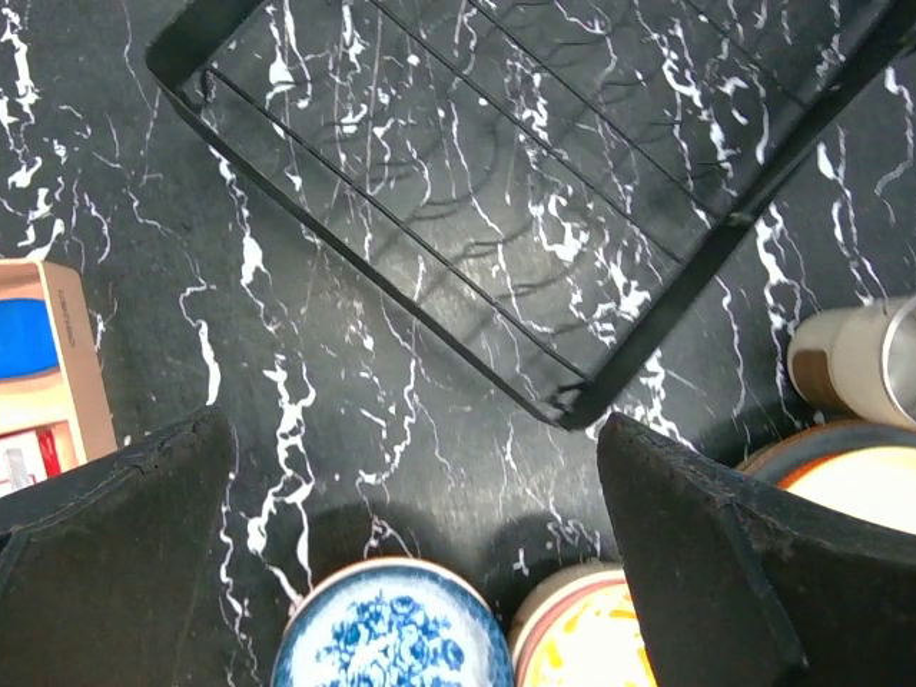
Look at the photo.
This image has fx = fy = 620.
I want a half-size crop that includes the red-and-white box seen at 10,461. Which half do I discard, left or right?
Answer:
right
If the red-and-white box seen at 10,461 were pushed directly toward the centre of the photo, which way would it move in the image, right or left?
Answer:
right
